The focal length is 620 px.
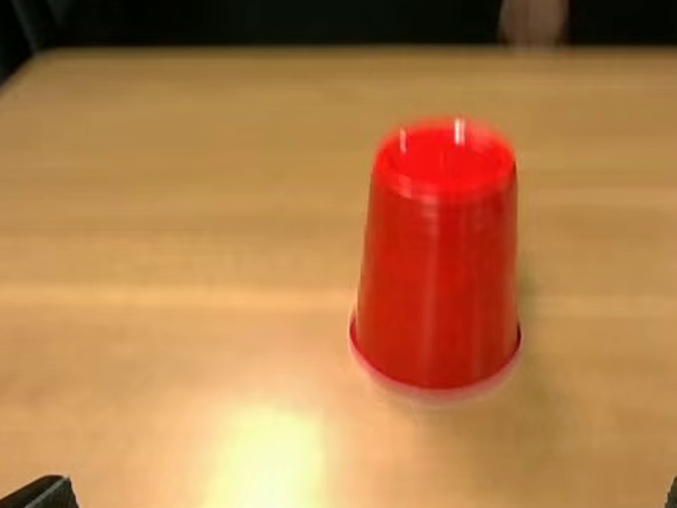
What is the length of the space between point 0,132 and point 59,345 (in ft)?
0.921

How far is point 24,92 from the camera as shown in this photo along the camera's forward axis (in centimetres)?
60.5

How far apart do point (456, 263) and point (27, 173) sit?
37.7 centimetres

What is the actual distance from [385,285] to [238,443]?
105 millimetres

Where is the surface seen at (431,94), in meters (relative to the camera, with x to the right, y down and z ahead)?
(0.083, -0.141, 0.558)

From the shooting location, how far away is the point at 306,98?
56.5 centimetres

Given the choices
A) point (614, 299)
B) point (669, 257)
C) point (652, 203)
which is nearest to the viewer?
point (614, 299)

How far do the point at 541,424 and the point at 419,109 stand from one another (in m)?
0.319

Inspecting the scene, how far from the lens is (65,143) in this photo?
1.733ft

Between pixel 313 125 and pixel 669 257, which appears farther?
pixel 313 125

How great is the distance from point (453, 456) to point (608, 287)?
0.501 feet

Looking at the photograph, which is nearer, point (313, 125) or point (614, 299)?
point (614, 299)

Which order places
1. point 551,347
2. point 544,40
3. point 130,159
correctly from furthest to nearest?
point 544,40 > point 130,159 > point 551,347

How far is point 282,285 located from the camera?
0.381 m

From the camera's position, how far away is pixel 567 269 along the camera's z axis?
0.377 metres

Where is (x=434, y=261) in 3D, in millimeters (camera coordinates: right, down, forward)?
(42, 4, 269)

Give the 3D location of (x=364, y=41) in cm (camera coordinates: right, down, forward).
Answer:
(2.9, -22.9, 68.5)

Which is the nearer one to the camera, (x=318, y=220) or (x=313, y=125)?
(x=318, y=220)

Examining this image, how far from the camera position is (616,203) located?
0.424m

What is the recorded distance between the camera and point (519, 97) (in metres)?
0.547

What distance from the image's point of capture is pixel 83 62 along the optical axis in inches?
25.57

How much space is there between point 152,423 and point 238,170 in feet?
0.749

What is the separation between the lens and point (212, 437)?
30.2cm
